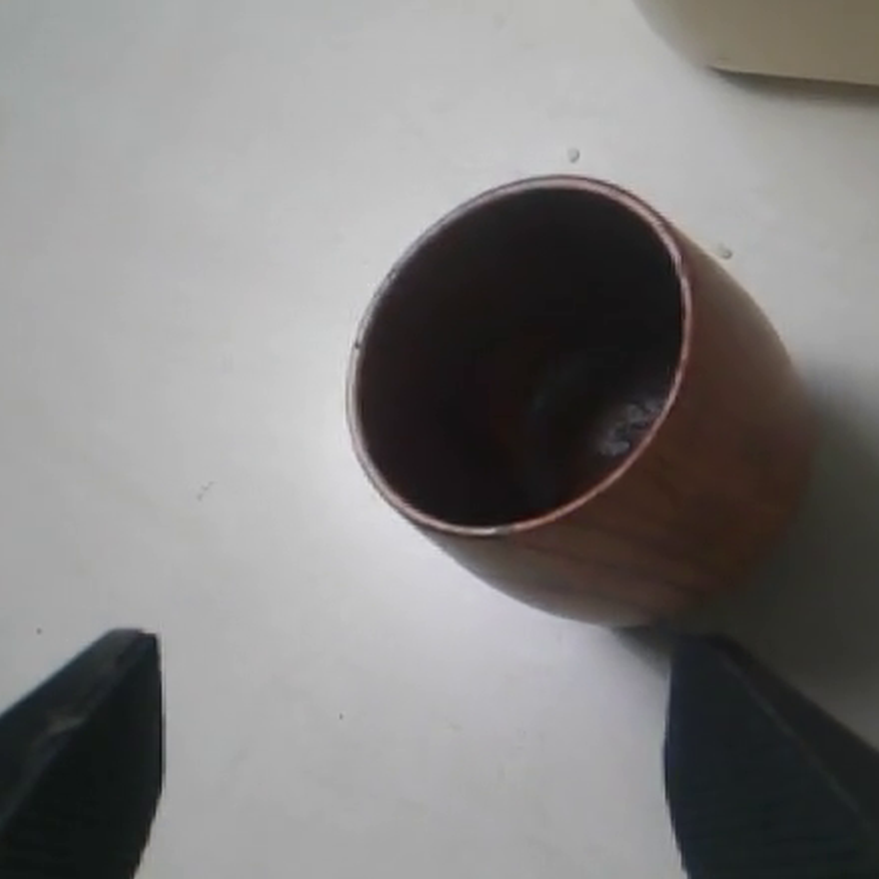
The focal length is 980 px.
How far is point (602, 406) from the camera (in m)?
0.225
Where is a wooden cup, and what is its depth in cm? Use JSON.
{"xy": [576, 404], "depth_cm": 22.6}
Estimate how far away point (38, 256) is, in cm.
40.8
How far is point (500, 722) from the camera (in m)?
0.231
